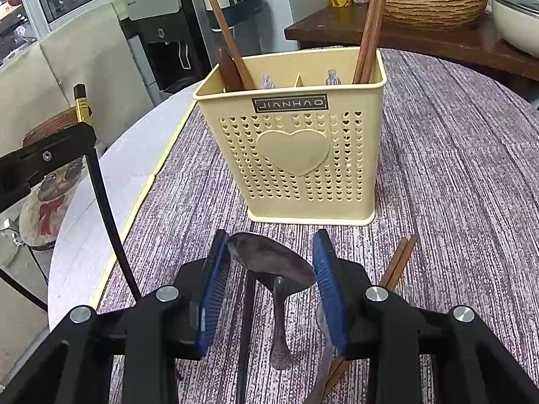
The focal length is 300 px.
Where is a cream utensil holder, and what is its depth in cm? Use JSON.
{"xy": [301, 144], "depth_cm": 22.0}
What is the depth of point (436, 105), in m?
0.392
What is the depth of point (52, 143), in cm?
11.2
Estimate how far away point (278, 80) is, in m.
0.258
